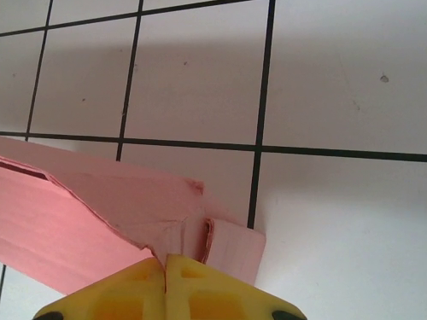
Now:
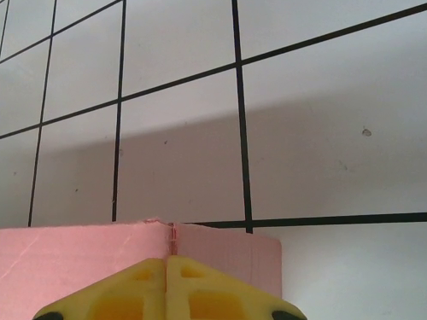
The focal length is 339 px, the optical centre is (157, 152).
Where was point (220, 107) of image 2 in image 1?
[247, 36]
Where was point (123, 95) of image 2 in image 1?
[144, 8]
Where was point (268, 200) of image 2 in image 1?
[280, 129]
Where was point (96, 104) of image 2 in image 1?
[112, 14]
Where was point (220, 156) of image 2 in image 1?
[240, 83]
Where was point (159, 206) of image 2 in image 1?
[171, 123]
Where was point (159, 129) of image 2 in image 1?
[179, 49]
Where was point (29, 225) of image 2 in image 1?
[28, 129]
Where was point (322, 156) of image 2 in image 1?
[338, 95]
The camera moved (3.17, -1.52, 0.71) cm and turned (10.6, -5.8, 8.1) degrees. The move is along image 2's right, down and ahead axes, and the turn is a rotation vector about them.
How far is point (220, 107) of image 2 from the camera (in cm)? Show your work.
In image 1: (247, 36)
Lens distortion: small
Corrected for the turn = (247, 36) rotated by (-10.6, 5.8, -8.1) degrees = (267, 87)
Shift in x = 267 - 220 = 47 px
Pixels from centre = 267 - 157 = 110 px
Depth = (focal length * move right - pixels from centre * move ahead) / shift = (339 * 3.17 - 110 * 0.71) / 47 = (1074.63 - 78.1) / 47 = 996.53 / 47 = 21.2 cm
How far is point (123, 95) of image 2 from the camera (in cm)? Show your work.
In image 1: (144, 8)
Lens distortion: small
Corrected for the turn = (144, 8) rotated by (-10.6, 5.8, -8.1) degrees = (163, 78)
Shift in x = 163 - 123 = 40 px
Pixels from centre = 163 - 157 = 6 px
Depth = (focal length * move right - pixels from centre * move ahead) / shift = (339 * 3.17 - 6 * 0.71) / 40 = (1074.63 - 4.26) / 40 = 1070.37 / 40 = 26.8 cm
